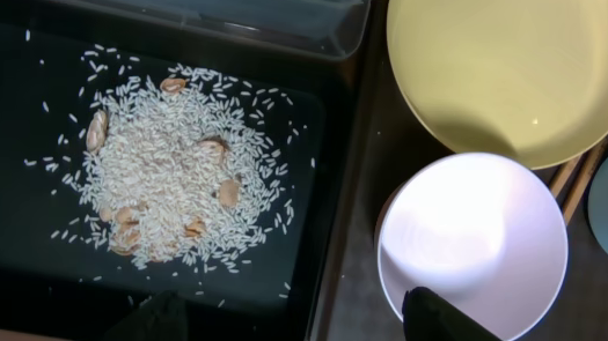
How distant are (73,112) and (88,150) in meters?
0.027

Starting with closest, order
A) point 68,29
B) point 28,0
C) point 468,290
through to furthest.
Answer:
point 28,0 < point 68,29 < point 468,290

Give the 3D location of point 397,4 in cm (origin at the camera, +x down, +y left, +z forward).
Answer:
(-11.2, -6.3, 25.4)

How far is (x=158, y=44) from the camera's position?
0.240m

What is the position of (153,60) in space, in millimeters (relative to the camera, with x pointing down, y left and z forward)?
(-74, 101, 249)

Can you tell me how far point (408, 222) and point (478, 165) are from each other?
60 millimetres

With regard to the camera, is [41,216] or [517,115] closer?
[41,216]

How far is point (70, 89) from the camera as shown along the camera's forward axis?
24.3 cm

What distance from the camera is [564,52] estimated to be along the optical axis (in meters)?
0.279

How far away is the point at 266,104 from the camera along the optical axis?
0.258 meters

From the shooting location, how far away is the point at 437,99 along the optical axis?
26.8cm

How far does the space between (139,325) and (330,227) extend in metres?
0.174

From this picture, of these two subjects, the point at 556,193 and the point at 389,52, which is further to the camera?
the point at 556,193

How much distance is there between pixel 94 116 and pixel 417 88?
220mm

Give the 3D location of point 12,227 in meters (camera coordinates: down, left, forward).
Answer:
(0.037, 0.193, 0.239)

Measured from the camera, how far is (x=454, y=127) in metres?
0.269

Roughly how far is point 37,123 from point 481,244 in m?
0.313

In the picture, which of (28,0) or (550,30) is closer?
(28,0)

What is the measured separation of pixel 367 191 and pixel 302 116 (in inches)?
2.73

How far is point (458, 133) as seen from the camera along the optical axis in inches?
10.59

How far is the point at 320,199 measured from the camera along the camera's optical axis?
25.8 centimetres

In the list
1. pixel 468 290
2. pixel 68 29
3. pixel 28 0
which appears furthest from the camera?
pixel 468 290

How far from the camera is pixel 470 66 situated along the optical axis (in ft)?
0.891
